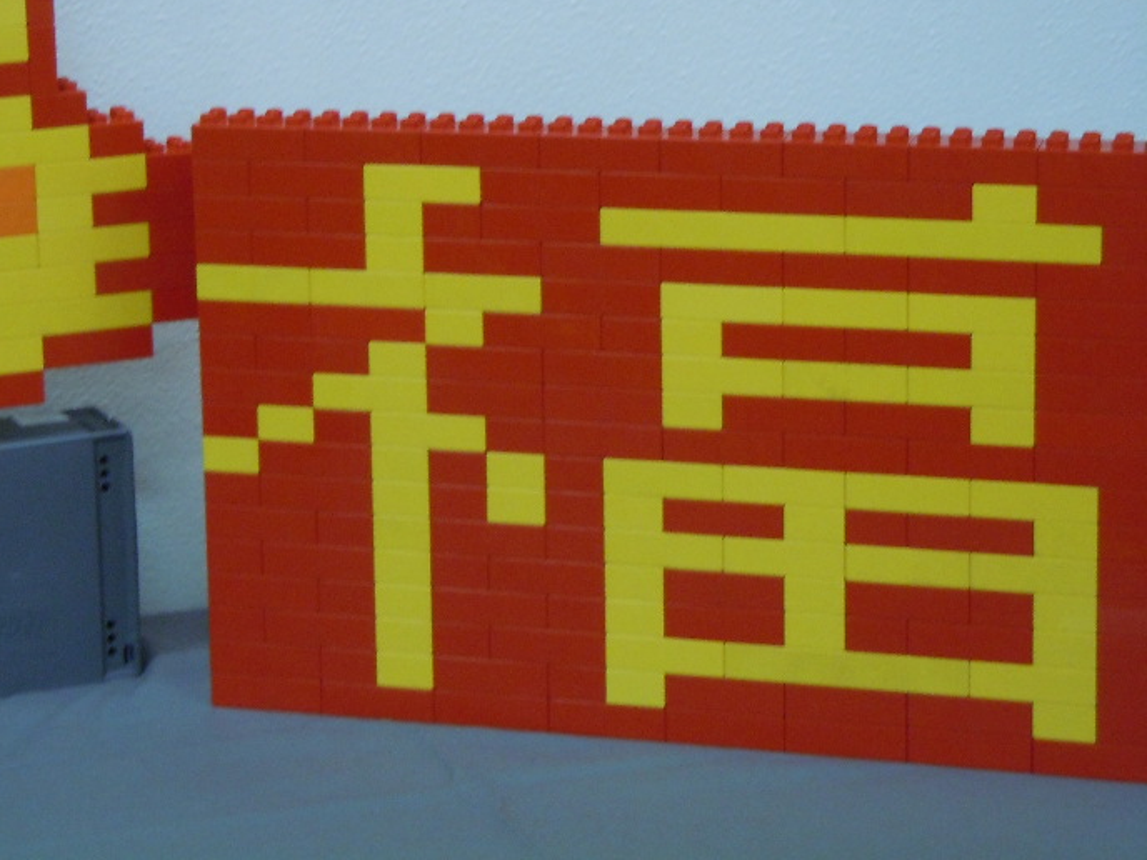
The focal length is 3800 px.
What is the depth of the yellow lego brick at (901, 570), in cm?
196.3
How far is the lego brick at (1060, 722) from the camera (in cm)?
195.2
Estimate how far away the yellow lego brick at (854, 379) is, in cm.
195.5
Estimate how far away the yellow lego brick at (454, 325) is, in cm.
202.0
